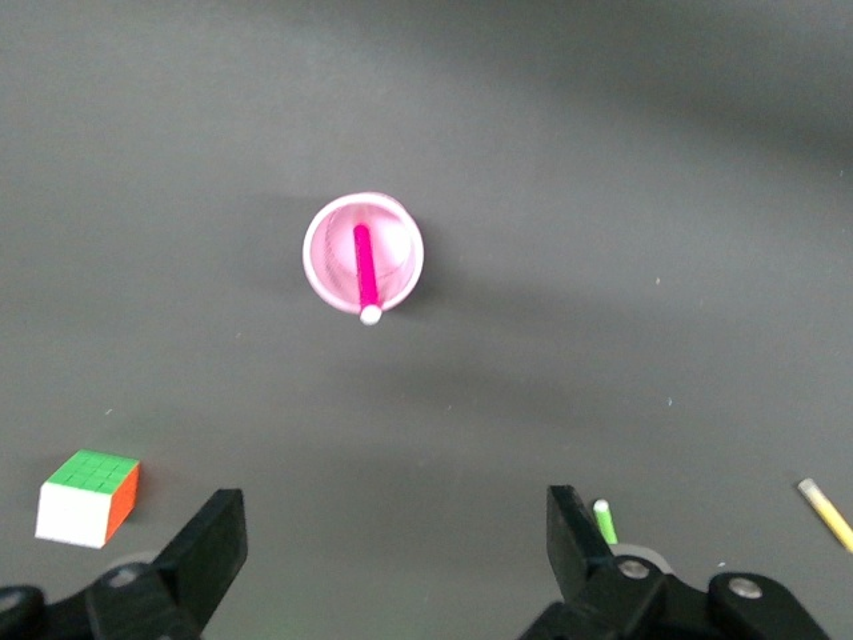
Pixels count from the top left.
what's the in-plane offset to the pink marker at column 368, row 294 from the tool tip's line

1.5 inches left and 2.6 inches up.

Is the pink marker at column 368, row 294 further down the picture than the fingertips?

No.

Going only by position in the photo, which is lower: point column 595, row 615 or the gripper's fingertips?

Point column 595, row 615.

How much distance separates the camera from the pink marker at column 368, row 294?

15.5 inches.

